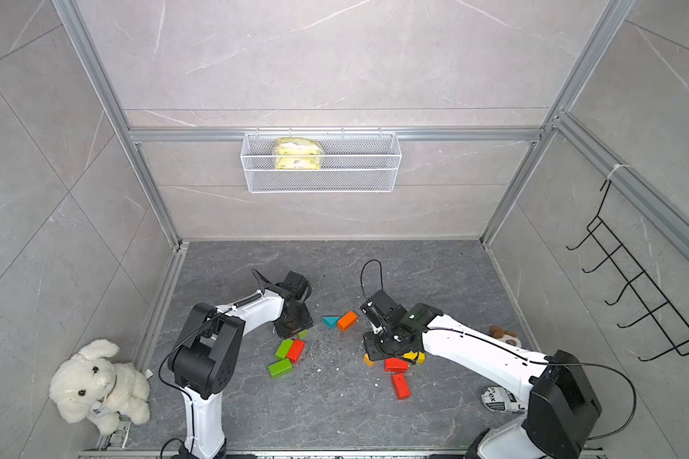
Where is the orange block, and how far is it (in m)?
(348, 320), 0.981 m
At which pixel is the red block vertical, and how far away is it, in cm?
(401, 388), 86.8 cm
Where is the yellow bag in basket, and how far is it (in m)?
(292, 153), 0.892 m
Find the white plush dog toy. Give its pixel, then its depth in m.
(89, 385), 0.710 m
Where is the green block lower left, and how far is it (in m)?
(276, 369), 0.888 m
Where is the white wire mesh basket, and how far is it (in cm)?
(348, 166), 90.1 cm
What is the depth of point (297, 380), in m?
0.895
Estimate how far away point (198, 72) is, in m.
0.822
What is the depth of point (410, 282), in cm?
111.0
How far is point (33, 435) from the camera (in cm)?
65.6
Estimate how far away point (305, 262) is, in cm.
116.9
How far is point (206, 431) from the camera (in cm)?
59.5
